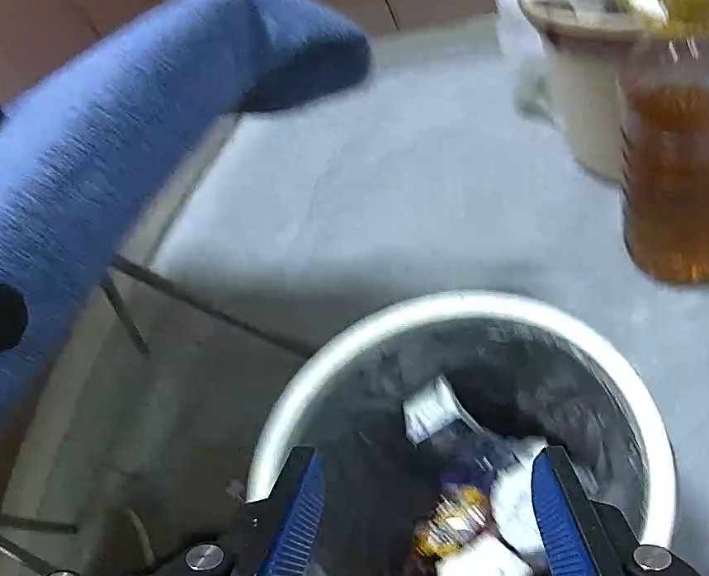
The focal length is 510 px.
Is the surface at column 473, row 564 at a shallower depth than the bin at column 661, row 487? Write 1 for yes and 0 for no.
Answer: 0
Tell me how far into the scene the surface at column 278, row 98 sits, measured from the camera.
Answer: 16.2 in
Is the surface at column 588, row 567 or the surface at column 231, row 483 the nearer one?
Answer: the surface at column 588, row 567
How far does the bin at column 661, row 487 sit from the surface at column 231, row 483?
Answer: 21.8 in
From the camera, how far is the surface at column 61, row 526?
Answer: 28.0 in
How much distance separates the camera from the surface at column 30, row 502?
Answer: 30.8 in
